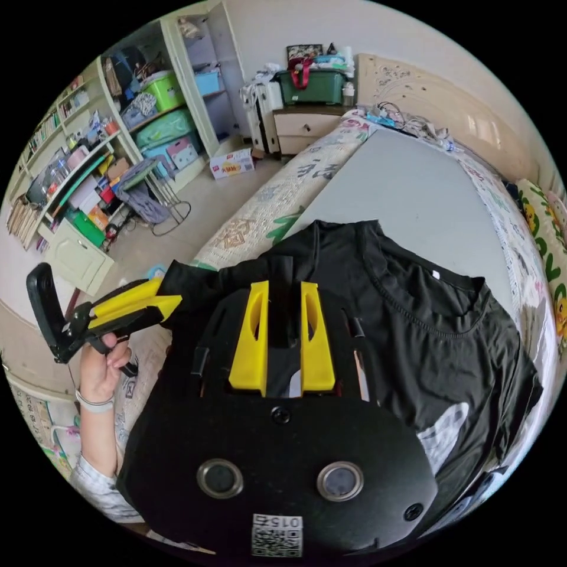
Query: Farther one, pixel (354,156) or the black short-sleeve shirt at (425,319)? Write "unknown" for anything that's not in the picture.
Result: pixel (354,156)
